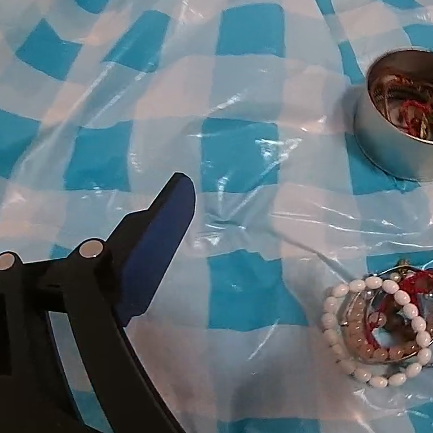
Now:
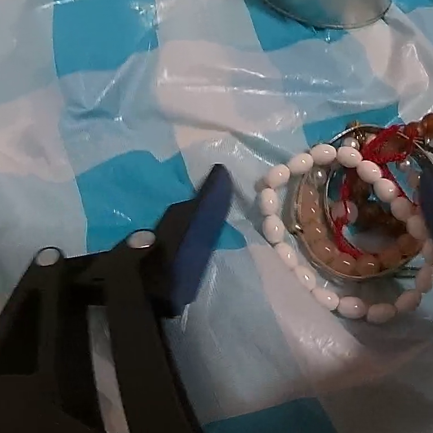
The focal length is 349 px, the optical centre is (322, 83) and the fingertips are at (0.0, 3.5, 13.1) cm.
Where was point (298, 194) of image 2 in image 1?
[351, 303]
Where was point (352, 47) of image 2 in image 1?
[420, 199]
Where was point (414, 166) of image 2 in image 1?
out of view
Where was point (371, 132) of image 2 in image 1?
[413, 270]
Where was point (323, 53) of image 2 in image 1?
[397, 202]
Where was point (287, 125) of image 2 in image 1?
[357, 255]
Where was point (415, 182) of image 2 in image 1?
[432, 309]
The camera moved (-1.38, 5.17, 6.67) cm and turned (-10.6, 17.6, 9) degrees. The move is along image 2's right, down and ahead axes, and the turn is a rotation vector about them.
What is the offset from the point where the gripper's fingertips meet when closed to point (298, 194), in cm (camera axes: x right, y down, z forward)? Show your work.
Match in image 1: (351, 303)
Lens distortion: too large to triangulate
Estimated depth ≈ 12.5 cm
Right of the camera = (x - centre x) × depth / focal length = (298 - 322) × 12.5 / 349 = -0.9 cm
Down from the camera = (y - centre y) × depth / focal length = (194 - 83) × 12.5 / 349 = 4.0 cm
From the fingertips = (right, down, depth) - fingertips = (-0.9, 4.0, 12.5) - (0.0, 3.5, 13.1) = (-0.9, 0.5, -0.6) cm
Between the fingers? yes
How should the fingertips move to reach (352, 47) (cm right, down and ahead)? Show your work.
Match in image 1: (420, 199)
Lens distortion: too large to triangulate
Estimated depth ≈ 19.3 cm
Right of the camera = (x - centre x) × depth / focal length = (352 - 322) × 19.3 / 349 = 1.7 cm
Down from the camera = (y - centre y) × depth / focal length = (47 - 83) × 19.3 / 349 = -2.0 cm
From the fingertips = (right, down, depth) - fingertips = (1.7, -2.0, 19.3) - (0.0, 3.5, 13.1) = (1.7, -5.5, 6.2) cm
Between the fingers? no
